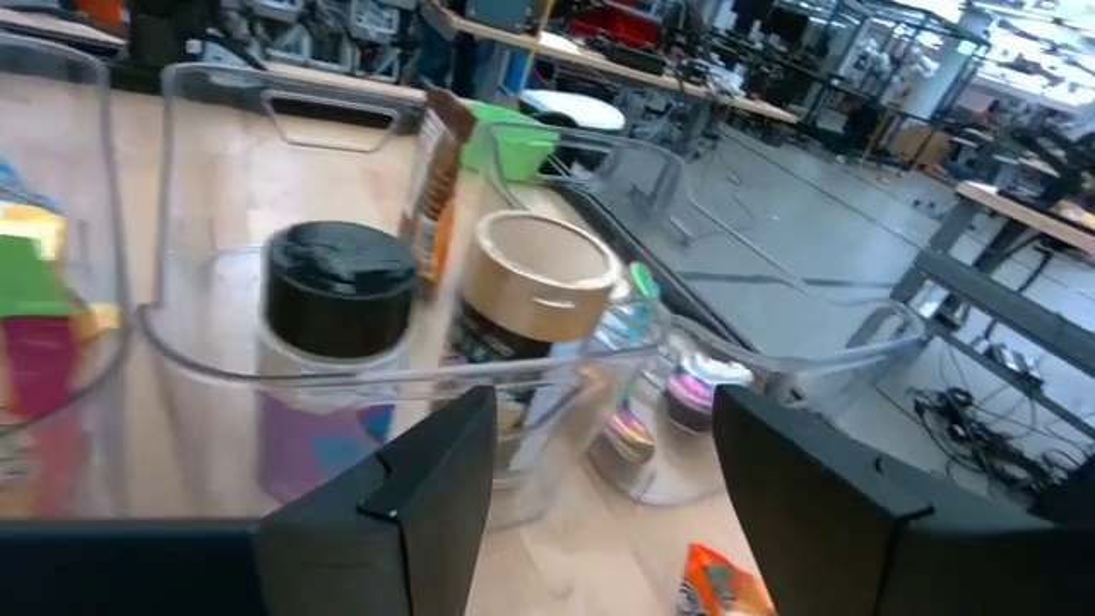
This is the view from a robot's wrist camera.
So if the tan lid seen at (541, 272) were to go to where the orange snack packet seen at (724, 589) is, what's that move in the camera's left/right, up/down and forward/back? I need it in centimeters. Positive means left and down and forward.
(-7.7, 13.3, 2.6)

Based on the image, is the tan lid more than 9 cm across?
No

